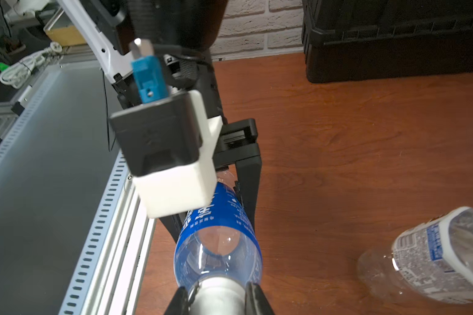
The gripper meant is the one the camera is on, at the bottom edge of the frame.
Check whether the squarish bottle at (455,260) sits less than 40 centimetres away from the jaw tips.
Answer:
yes
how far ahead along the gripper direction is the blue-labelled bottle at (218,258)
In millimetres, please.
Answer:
15
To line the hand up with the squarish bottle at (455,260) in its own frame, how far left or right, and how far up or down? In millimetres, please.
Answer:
right: 174; down: 29
